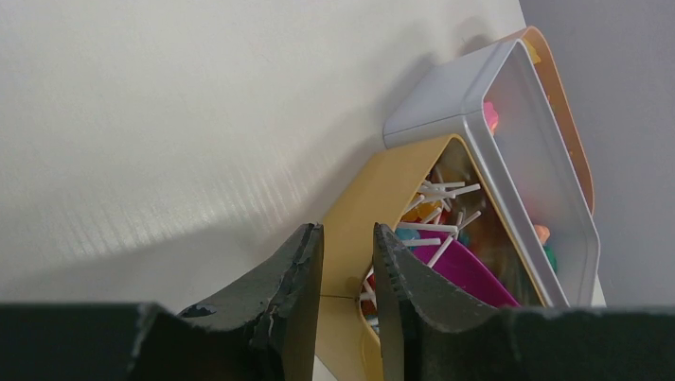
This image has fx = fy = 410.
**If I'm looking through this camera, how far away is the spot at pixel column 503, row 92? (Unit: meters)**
In this image, the depth of the spot at pixel column 503, row 92 is roughly 0.292 metres.

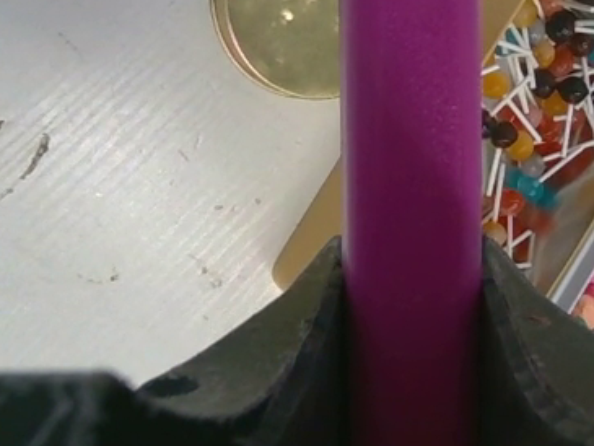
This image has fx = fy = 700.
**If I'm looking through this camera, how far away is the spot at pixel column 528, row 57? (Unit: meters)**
In this image, the depth of the spot at pixel column 528, row 57 is roughly 0.309 metres.

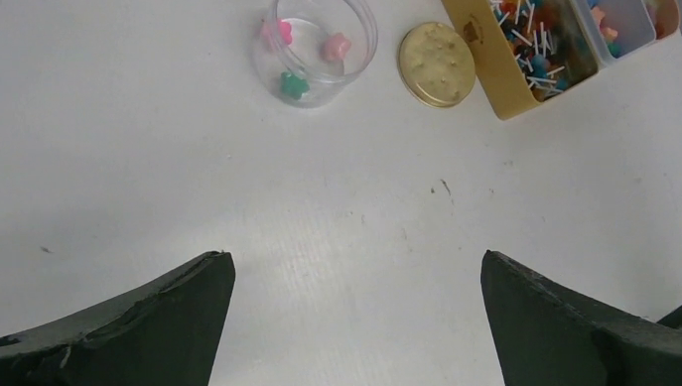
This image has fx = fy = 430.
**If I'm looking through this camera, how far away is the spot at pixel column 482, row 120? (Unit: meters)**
In this image, the depth of the spot at pixel column 482, row 120 is roughly 0.437 metres.

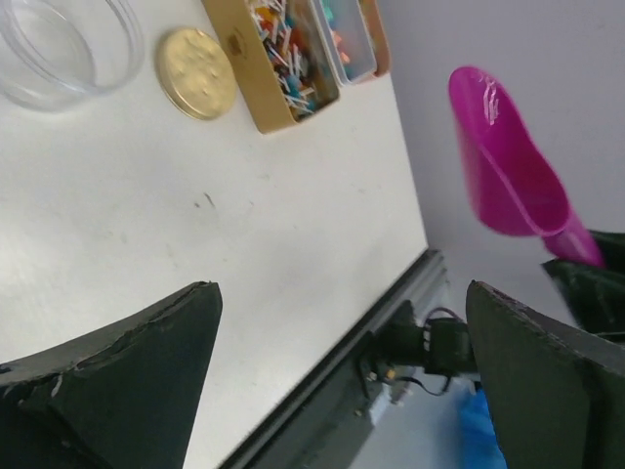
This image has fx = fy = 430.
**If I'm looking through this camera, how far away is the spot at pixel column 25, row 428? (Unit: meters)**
In this image, the depth of the spot at pixel column 25, row 428 is roughly 0.063 metres.

